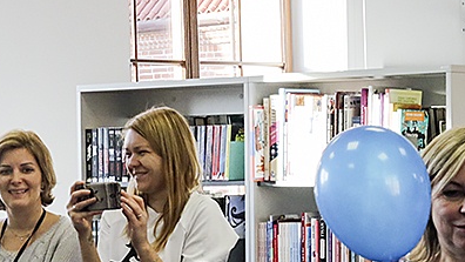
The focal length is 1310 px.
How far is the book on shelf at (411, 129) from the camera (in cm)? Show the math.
Edges: (419, 108), (419, 150)
Real size ~ 15.3 cm
Size in the image = 150 - 108 = 42 px
Depth = focal length * real size / size in the image = 1310 * 15.3 / 42 = 477.2 cm
